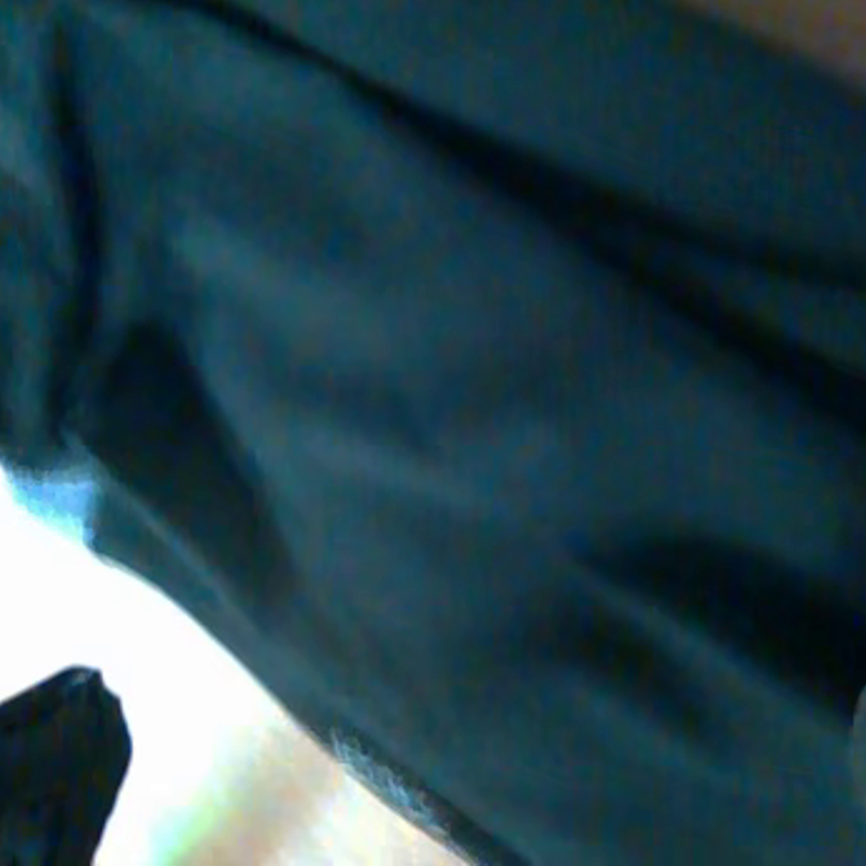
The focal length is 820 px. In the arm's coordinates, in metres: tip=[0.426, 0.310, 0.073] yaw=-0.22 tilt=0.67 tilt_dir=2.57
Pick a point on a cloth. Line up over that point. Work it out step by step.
Cloth: pixel (624, 406)
Spot straight below the gripper: (698, 550)
Offset right in the image ≈ -0.016 m
Offset up in the image ≈ 0.024 m
Image right, in the arm's axes = (cos(yaw), sin(yaw)) = (cos(-0.22), sin(-0.22)) = (0.976, -0.218)
Image up, in the arm's axes = (-sin(yaw), cos(yaw)) = (0.218, 0.976)
Move = offset right * image right + offset up * image up = -0.016 * (0.976, -0.218) + 0.024 * (0.218, 0.976) = (-0.010, 0.027) m
Target = tip + move = (0.426, 0.310) + (-0.010, 0.027) = (0.416, 0.337) m
Distance to move = sqrt((-0.010)^2 + 0.027^2) = 0.029 m
Lined up to begin with (within 0.02 m)? 0.029 >= 0.02, so no
